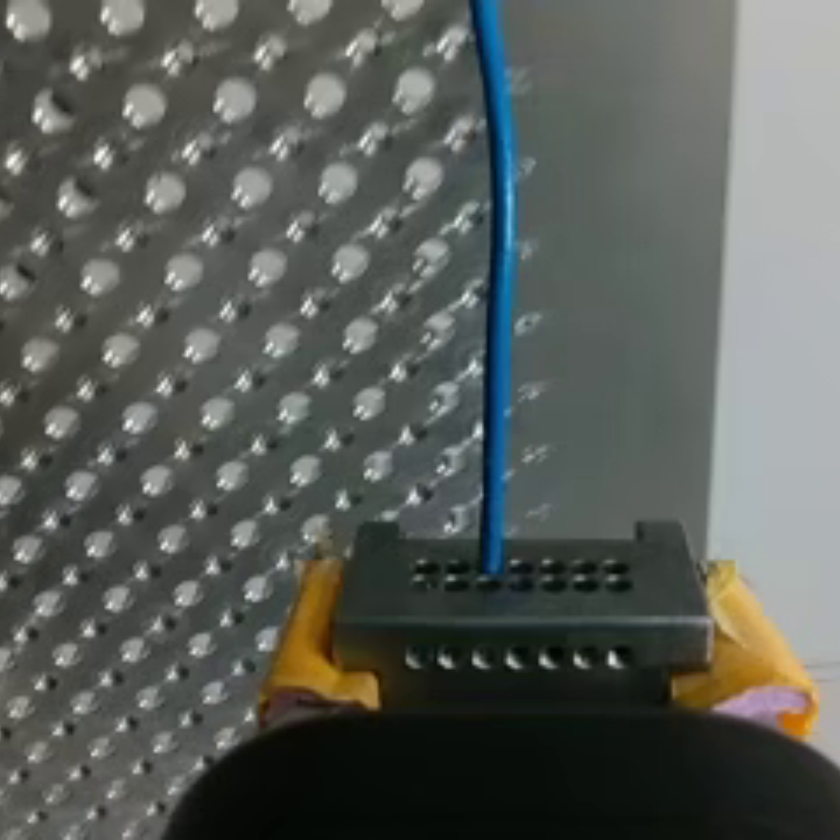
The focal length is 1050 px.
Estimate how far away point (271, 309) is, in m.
0.263
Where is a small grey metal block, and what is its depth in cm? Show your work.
Pixel: (572, 631)
Opposite edges: (337, 617), (704, 613)
Size in pixels = √((704 − 337)² + (617 − 613)²) = 367 px
Real size ≈ 4.0 cm
Distance from the camera = focal length × real size ÷ size in pixels = 1050 × 4.0 ÷ 367 = 11.4 cm
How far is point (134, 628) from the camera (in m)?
0.314
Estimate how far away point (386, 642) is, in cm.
11.6
